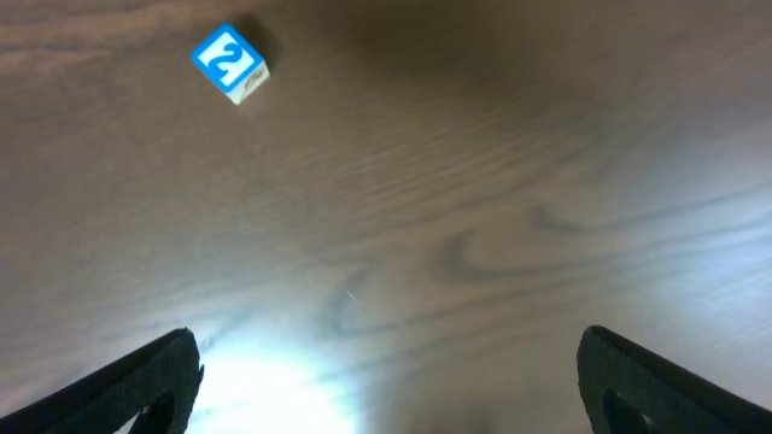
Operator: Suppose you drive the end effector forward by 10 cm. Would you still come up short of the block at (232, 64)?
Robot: yep
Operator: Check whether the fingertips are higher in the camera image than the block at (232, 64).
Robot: nope
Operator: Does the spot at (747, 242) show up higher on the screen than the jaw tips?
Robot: yep
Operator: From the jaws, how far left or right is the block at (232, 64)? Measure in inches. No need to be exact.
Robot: left by 3
